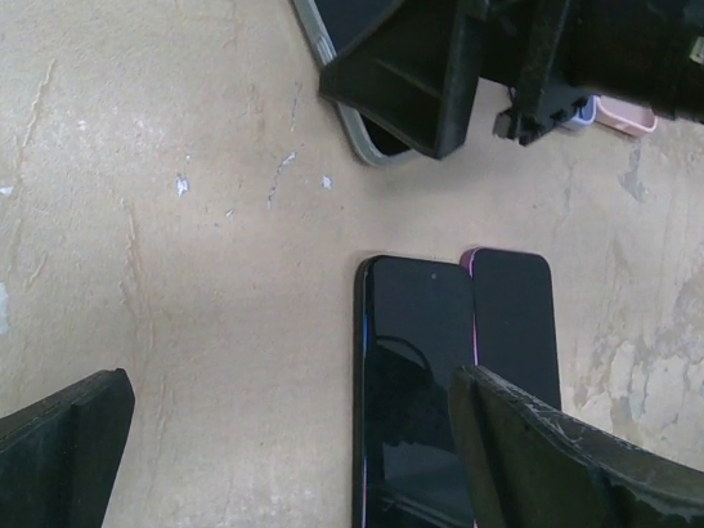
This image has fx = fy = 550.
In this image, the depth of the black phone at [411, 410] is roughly 26.6 cm.
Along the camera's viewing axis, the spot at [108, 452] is 12.8 cm out.
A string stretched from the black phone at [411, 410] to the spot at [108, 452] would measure 16.5 cm.
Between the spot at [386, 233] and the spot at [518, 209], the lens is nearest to the spot at [386, 233].
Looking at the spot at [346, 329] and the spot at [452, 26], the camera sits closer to the spot at [452, 26].
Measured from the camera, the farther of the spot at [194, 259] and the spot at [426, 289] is the spot at [426, 289].
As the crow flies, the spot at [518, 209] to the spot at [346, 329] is 14.6 cm.
